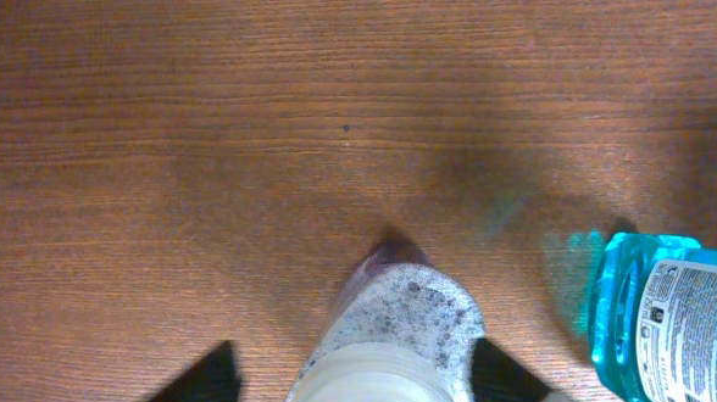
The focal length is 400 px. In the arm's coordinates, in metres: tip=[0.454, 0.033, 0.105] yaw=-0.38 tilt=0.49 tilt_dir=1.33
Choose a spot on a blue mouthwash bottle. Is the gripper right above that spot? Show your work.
Blue mouthwash bottle: at (667, 316)
Going straight down, the gripper lands at: (375, 289)
Gap right in the picture ≈ 0.111 m
Gap up in the picture ≈ 0.000 m
Picture right, in the arm's axes = (cos(yaw), sin(yaw)) = (cos(-0.38), sin(-0.38)) = (0.929, -0.371)
Picture up, in the arm's axes = (-sin(yaw), cos(yaw)) = (0.371, 0.929)
Move = gap right × picture right + gap up × picture up = 0.111 × (0.929, -0.371) + 0.000 × (0.371, 0.929) = (0.103, -0.041) m
Goal = tip + move = (0.454, 0.033) + (0.103, -0.041) = (0.557, -0.008) m
Length of the move = √(0.103² + (-0.041)²) = 0.111 m
Lined up (within 0.02 m)? 0.111 ≥ 0.02, so no
